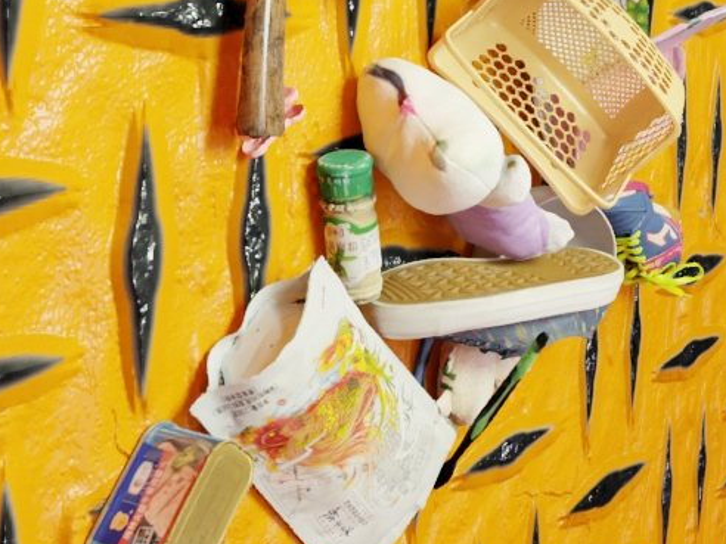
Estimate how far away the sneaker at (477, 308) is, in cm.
107.2
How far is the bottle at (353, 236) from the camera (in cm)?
98.2
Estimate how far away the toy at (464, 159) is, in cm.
103.8
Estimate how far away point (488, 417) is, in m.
1.090
